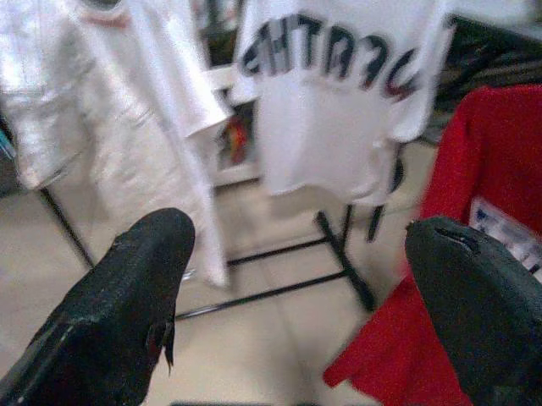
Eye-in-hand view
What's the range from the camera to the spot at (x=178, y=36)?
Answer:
39.7 cm.
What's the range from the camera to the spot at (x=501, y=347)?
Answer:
6.3 cm.
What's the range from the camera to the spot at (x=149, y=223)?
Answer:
8.4 cm.
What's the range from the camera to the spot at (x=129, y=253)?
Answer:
7.2 cm.
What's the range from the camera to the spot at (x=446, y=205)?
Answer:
34.4 cm.
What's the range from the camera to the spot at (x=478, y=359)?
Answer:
7.0 cm.
